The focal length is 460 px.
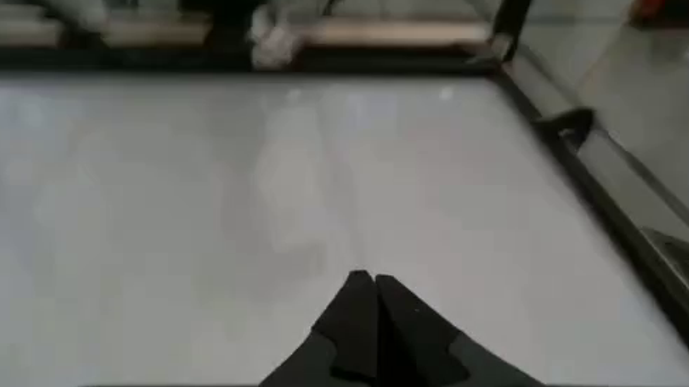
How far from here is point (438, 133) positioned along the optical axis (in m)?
0.541

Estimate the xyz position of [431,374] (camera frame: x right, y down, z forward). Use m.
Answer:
(0.012, 0.024, 0.061)

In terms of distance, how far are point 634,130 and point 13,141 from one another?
8.307ft

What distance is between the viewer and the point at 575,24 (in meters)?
3.178

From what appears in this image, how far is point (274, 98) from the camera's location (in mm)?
554

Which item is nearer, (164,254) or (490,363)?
(490,363)

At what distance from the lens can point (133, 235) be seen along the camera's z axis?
379mm

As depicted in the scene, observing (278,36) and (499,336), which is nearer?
(499,336)

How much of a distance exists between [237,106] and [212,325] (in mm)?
288

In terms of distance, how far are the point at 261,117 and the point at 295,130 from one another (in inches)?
1.72

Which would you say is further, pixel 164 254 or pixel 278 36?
pixel 278 36

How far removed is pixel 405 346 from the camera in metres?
0.070

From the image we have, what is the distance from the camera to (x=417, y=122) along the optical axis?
0.552 m

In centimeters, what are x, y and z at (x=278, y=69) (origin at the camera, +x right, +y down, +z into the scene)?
(-8.6, -16.0, 60.1)

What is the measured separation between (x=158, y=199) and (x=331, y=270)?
17.2 cm

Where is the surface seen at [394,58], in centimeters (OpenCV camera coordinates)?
(6.7, -18.1, 62.8)

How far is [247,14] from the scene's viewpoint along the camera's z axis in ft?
1.933

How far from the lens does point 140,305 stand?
0.328 metres

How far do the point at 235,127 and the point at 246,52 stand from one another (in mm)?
135

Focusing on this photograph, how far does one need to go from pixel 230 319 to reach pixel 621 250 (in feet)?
1.199

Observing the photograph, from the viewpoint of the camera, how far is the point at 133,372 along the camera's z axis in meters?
0.287

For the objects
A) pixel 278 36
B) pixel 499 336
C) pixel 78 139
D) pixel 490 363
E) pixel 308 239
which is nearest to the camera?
pixel 490 363

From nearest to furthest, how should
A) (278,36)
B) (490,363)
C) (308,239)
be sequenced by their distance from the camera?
(490,363), (308,239), (278,36)
